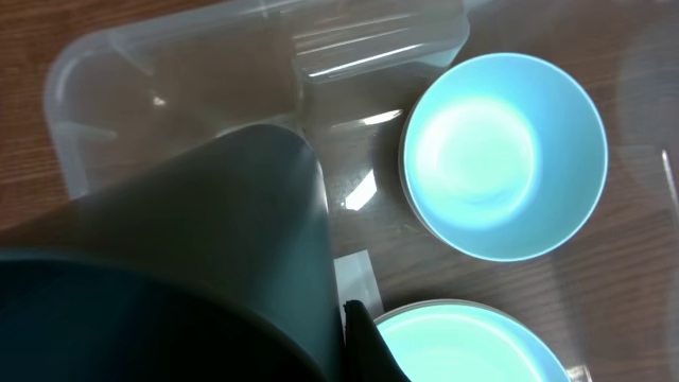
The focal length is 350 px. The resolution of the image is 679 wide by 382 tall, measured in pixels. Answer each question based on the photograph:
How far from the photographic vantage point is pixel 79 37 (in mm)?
258

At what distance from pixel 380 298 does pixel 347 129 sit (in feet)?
0.43

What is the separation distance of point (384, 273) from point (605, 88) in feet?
0.76

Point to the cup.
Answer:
(191, 244)

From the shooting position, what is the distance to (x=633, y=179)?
27.6 centimetres

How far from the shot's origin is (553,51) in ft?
0.90

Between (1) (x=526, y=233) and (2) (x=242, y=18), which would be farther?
(2) (x=242, y=18)

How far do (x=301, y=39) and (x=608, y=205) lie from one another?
278mm

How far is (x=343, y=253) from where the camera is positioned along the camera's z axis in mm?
265

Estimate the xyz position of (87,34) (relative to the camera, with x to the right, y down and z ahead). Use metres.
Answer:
(-0.192, -0.119, 0.258)

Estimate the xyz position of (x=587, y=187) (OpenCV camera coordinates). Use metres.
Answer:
(0.154, -0.003, 0.214)

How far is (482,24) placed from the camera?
0.27 meters

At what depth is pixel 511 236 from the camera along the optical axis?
231 mm

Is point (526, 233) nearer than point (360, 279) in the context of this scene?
Yes

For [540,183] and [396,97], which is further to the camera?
[396,97]

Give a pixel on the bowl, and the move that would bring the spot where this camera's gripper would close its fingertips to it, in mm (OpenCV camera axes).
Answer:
[504, 154], offset (117, -61, 149)

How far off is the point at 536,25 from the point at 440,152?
13.7 cm

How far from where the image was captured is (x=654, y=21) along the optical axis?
0.28 m

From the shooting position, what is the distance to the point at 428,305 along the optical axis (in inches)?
9.71
